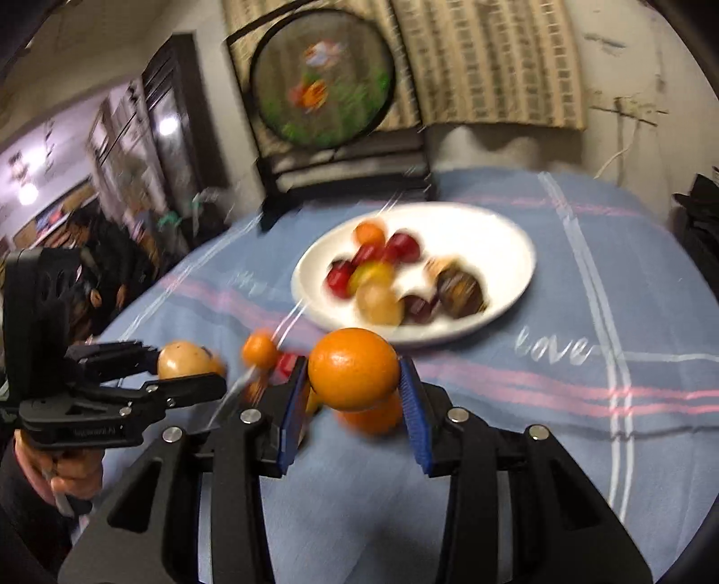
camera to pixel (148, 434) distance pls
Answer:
19.0 centimetres
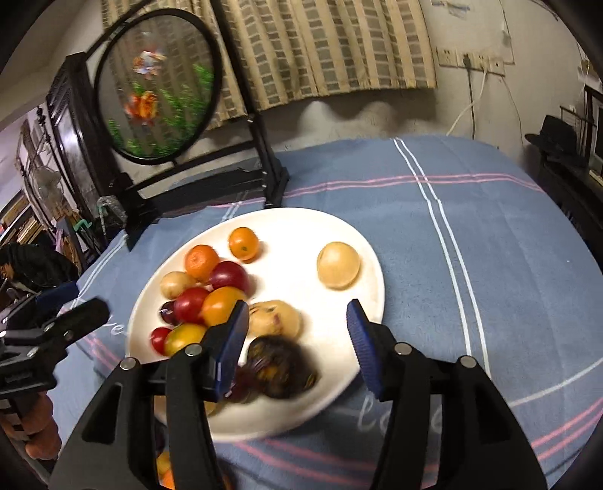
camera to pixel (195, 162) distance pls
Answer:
34.9 centimetres
